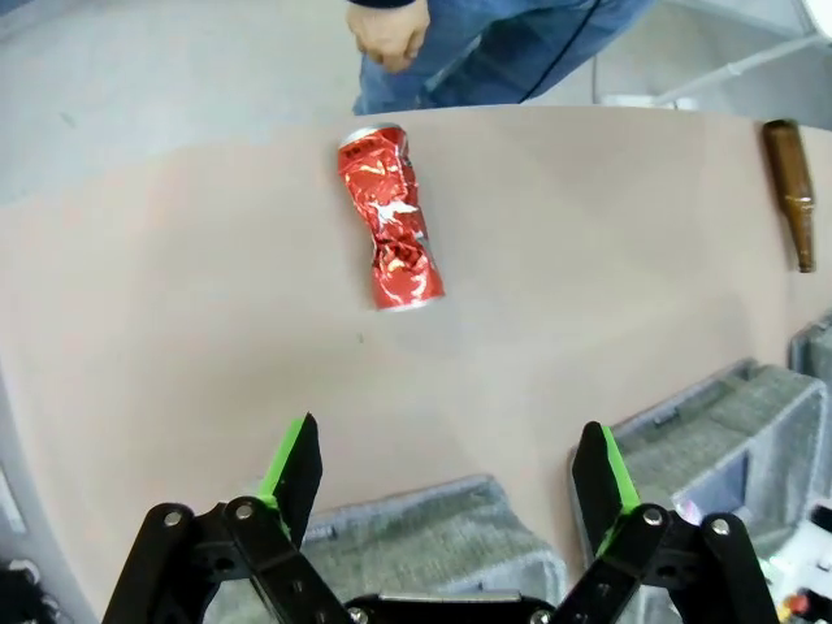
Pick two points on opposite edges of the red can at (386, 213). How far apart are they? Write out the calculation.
Physical size ≈ 12.8 cm
Edges: (366, 129), (409, 307)
Size in pixels = √((409 - 366)² + (307 - 129)²) = 183 px
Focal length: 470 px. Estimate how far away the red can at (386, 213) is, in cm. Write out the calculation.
Distance = focal length · physical size / size in pixels = 470 · 12.8 / 183 = 32.9 cm
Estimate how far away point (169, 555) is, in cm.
8.0
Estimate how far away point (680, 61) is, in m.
1.378
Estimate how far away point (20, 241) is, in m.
0.292
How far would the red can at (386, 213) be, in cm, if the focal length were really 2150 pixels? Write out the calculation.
Distance = focal length · physical size / size in pixels = 2150 · 12.8 / 183 = 150.4 cm
